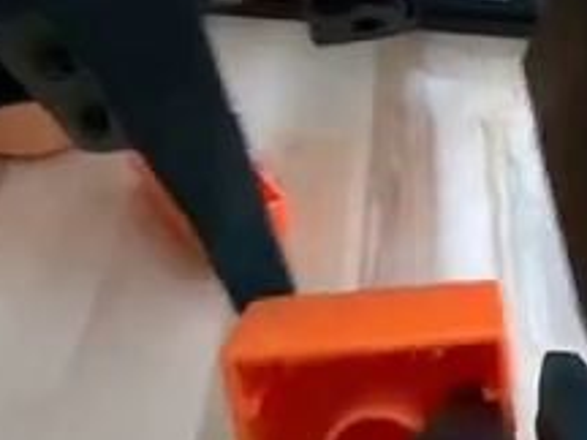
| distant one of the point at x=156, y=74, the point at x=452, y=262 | The point at x=452, y=262 |
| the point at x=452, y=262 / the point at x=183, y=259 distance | 9.6 centimetres |
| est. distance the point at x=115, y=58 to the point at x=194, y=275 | 18.8 centimetres |
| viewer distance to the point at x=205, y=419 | 26.3 centimetres |
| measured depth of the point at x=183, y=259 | 31.8 centimetres |
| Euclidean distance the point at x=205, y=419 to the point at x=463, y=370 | 17.7 centimetres |
